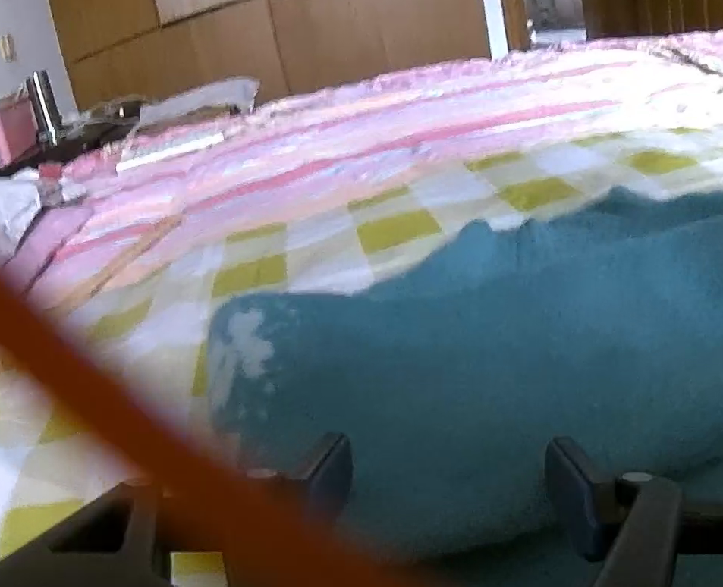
- Where in the image do you see the teal garment, and how far from the camera (in centimeters)?
- (594, 336), 21.1 cm
- Does the surface at (194, 135) lie farther from the camera than the surface at (491, 9)?
- no
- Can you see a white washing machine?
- no
- What's the length of the vector from the surface at (450, 187) to the surface at (508, 202) in centimeters? Use a full sentence.
- As the crow flies, the surface at (450, 187) to the surface at (508, 202) is 7.1 cm.
